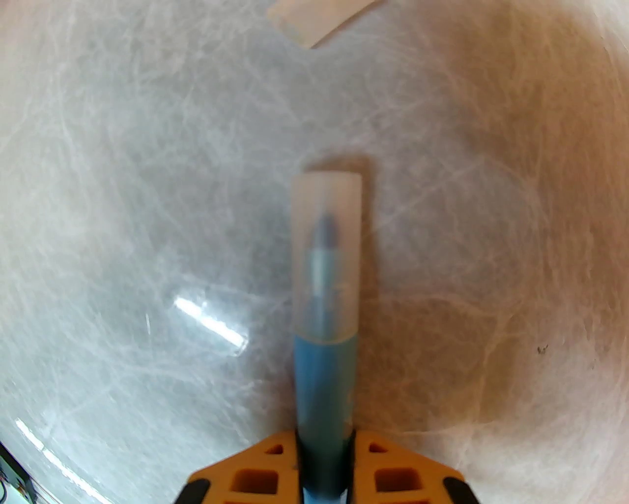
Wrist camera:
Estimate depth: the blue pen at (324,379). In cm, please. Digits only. 7.4
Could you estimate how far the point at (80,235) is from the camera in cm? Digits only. 8.2
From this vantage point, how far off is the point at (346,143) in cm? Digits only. 7.3
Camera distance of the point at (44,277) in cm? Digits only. 8.6
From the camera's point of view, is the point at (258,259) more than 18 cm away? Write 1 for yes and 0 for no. 0
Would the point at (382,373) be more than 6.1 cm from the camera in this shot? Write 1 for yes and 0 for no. 1
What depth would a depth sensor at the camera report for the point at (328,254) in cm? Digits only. 7.0
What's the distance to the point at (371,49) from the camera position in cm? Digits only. 6.8
